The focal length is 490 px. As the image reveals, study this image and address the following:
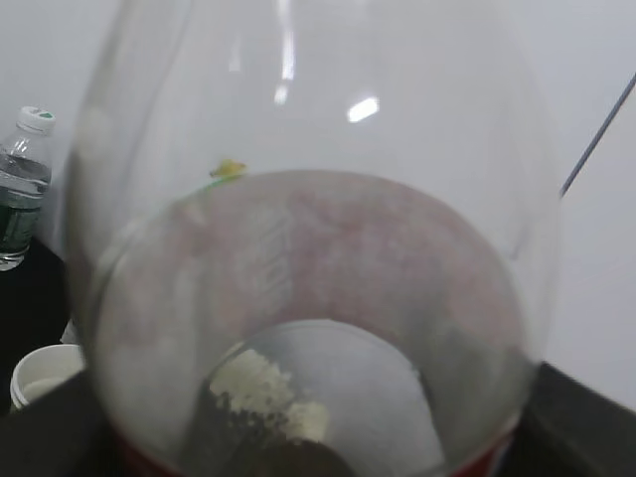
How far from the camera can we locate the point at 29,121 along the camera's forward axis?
1.500 ft

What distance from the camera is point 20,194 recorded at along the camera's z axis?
0.481 metres

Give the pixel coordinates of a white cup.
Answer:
(38, 372)

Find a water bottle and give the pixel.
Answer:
(19,183)

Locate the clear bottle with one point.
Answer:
(318, 249)
